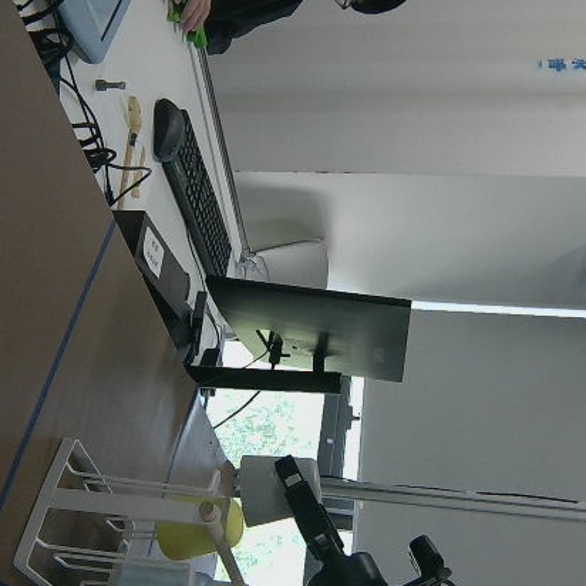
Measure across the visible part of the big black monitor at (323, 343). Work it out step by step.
Actual size ≈ 30.9 cm
Edges: (236, 334), (404, 353)
Size in the image = √((404 - 236)² + (353 - 334)²) = 169 px
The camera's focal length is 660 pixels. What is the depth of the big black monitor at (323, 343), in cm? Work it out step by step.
Distance = focal length · actual size / size in the image = 660 · 30.9 / 169 = 120.7 cm
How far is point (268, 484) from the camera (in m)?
0.692
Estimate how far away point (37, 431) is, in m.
0.629
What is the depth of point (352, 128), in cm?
243.9
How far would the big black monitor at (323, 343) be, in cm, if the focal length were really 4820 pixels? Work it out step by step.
Distance = focal length · actual size / size in the image = 4820 · 30.9 / 169 = 881.3 cm
